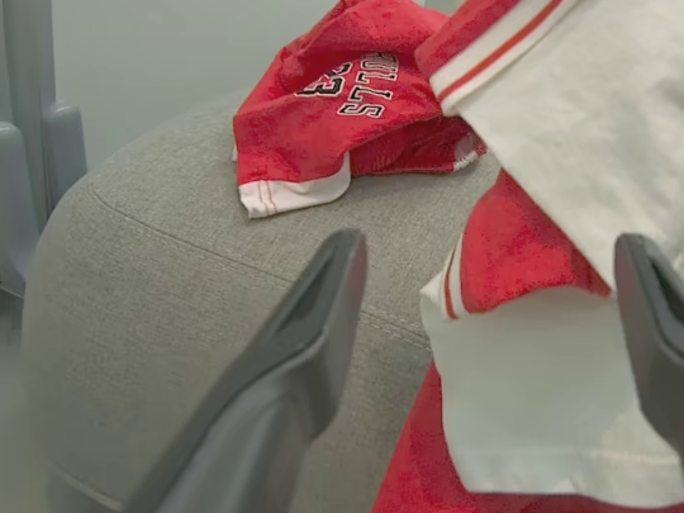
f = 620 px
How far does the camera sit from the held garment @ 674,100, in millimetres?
around 165 millimetres
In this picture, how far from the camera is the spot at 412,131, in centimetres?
around 39.7 centimetres
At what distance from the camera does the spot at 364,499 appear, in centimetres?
around 34.9 centimetres
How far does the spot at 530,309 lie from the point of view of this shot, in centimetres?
around 21.1 centimetres
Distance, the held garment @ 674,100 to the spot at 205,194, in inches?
around 11.5 inches
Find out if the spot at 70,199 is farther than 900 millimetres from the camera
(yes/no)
no
